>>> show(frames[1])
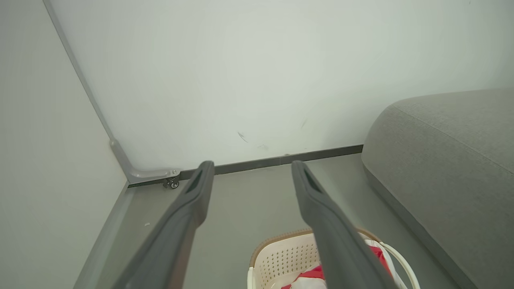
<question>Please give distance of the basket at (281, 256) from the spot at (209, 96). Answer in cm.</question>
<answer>Roughly 57.8 cm</answer>
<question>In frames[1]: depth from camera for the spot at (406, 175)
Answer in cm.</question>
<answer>Roughly 52.5 cm</answer>
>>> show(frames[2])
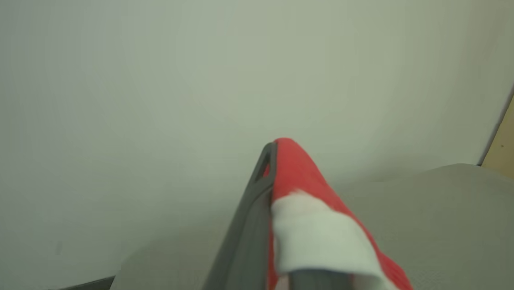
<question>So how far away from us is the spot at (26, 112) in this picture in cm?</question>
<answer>Roughly 43.6 cm</answer>
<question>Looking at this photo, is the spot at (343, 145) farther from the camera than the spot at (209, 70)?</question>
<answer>Yes</answer>
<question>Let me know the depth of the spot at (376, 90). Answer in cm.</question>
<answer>Roughly 63.2 cm</answer>
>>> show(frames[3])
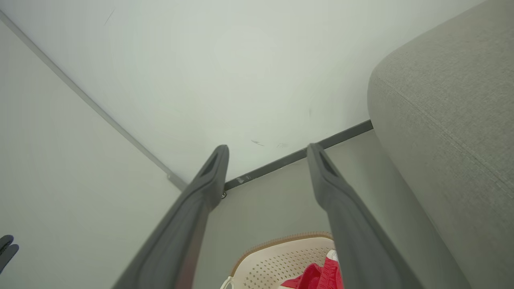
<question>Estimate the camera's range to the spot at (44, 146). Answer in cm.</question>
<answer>Roughly 63.9 cm</answer>
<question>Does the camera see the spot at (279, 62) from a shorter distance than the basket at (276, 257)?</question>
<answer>No</answer>
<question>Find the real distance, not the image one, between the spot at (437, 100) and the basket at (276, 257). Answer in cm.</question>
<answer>Roughly 47.3 cm</answer>
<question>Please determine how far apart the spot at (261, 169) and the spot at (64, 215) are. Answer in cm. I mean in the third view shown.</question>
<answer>Roughly 75.2 cm</answer>
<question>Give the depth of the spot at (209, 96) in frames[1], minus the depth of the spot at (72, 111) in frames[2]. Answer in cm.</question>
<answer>26.0 cm</answer>
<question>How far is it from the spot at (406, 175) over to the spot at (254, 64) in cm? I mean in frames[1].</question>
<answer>Roughly 58.4 cm</answer>
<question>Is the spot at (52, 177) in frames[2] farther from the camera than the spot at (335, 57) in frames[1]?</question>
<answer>No</answer>
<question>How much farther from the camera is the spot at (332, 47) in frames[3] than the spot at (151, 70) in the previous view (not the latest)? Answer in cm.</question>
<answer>15.6 cm</answer>
